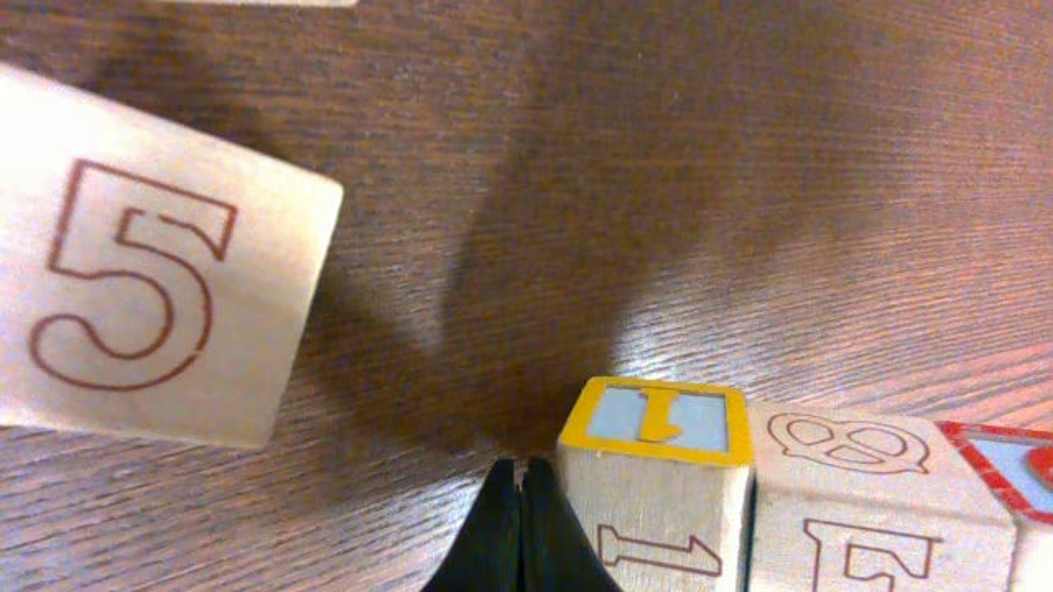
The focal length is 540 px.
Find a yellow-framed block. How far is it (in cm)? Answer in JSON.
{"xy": [732, 457], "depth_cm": 8.0}
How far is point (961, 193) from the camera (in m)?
0.169
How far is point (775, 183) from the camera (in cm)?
12.8
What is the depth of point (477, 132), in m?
0.092
